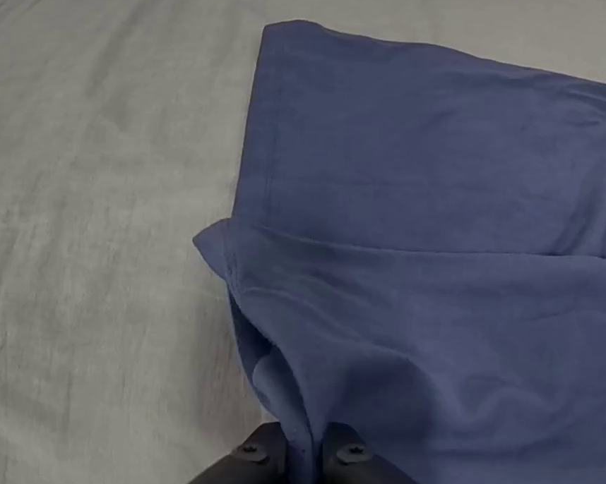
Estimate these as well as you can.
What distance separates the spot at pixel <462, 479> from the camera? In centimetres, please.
About 14.4 centimeters.
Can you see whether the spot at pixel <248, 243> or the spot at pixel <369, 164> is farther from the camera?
The spot at pixel <369, 164>.
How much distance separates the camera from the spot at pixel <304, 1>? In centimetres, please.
About 36.9 centimeters.
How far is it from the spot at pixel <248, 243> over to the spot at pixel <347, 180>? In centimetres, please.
About 7.2 centimeters.
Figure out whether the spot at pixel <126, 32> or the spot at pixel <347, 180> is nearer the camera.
The spot at pixel <347, 180>.
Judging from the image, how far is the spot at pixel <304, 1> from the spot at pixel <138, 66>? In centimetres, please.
About 18.7 centimeters.
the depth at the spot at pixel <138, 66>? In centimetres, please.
About 29.7 centimeters.
